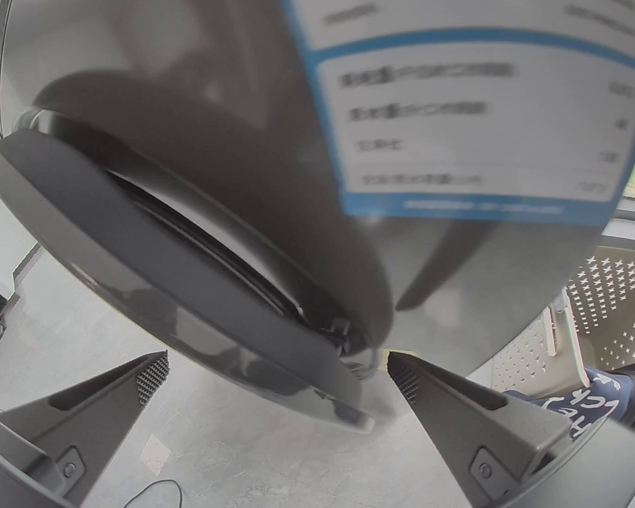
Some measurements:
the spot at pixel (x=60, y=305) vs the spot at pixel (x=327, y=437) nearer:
the spot at pixel (x=327, y=437)
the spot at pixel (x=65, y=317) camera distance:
92.3 cm
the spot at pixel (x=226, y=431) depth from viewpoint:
52.5 cm
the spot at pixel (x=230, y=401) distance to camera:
58.1 cm
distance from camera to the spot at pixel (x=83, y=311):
94.1 cm
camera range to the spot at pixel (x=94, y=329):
84.0 cm
